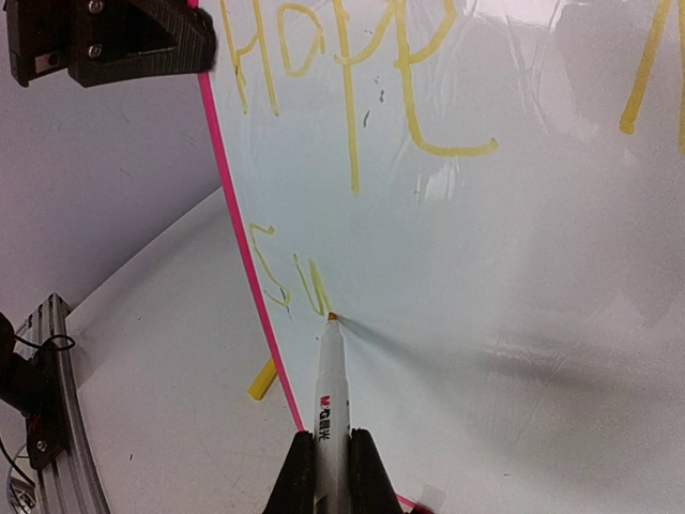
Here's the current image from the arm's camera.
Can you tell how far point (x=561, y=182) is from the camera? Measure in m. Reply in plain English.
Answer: From the viewpoint of this photo, point (x=561, y=182) is 0.072 meters away.
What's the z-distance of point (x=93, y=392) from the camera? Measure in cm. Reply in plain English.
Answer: The range from the camera to point (x=93, y=392) is 35.6 centimeters.
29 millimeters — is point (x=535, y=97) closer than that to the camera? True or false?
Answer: False.
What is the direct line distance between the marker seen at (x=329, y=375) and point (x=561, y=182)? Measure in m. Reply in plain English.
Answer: The actual distance between the marker seen at (x=329, y=375) and point (x=561, y=182) is close to 0.090 meters.
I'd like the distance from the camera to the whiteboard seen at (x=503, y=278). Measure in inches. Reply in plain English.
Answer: The whiteboard seen at (x=503, y=278) lies at roughly 3.7 inches from the camera.
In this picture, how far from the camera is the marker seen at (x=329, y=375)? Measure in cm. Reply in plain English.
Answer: From where the picture was taken, the marker seen at (x=329, y=375) is about 11.8 centimeters away.
